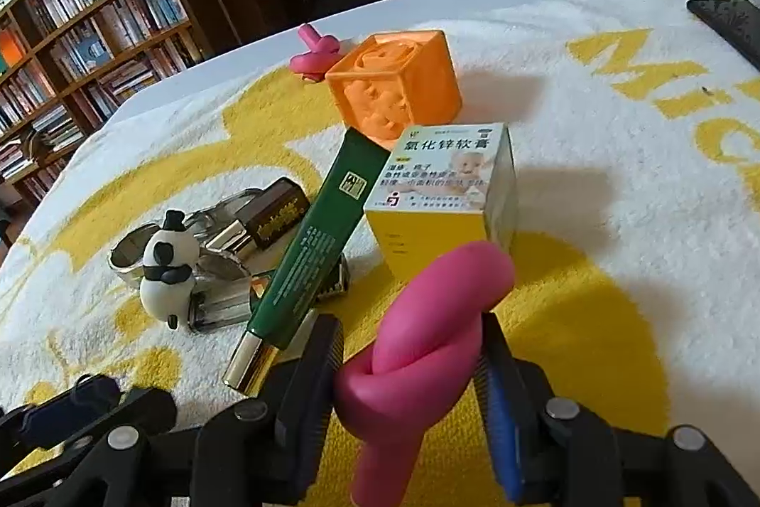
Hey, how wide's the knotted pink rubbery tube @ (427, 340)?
24 millimeters

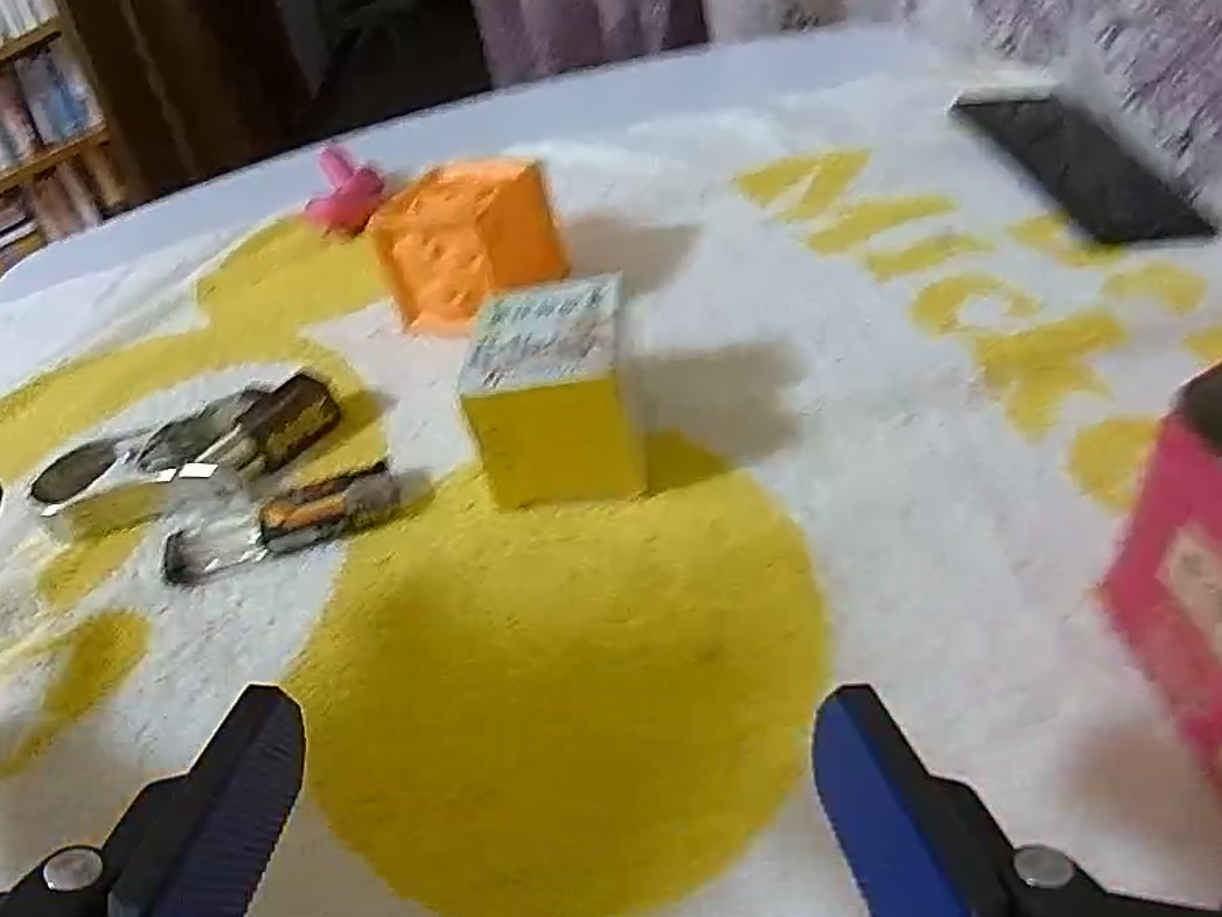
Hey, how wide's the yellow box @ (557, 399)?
44 millimeters

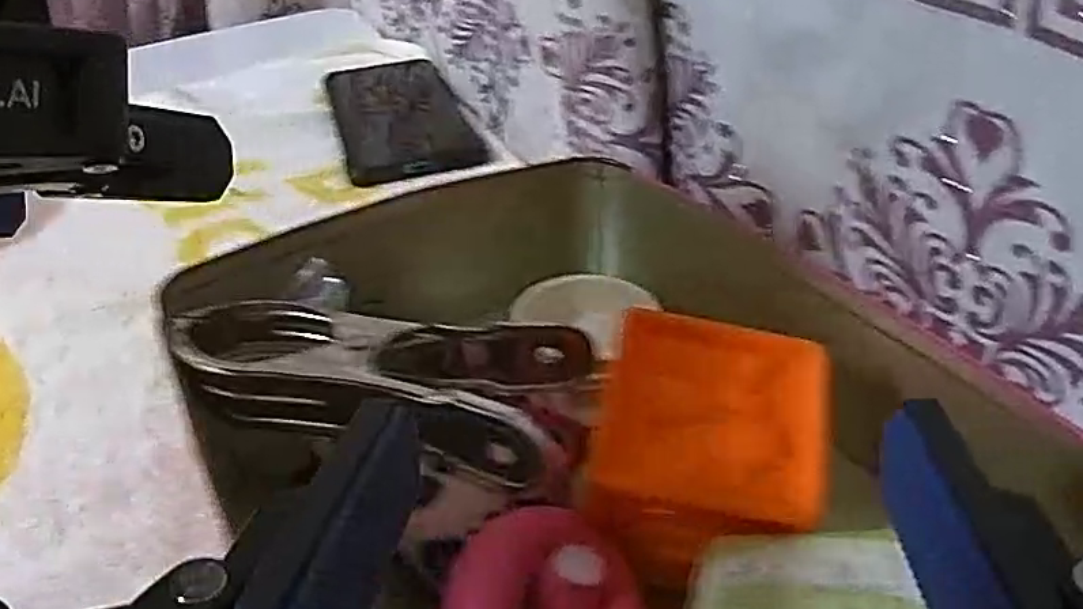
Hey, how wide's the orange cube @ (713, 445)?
55 millimeters

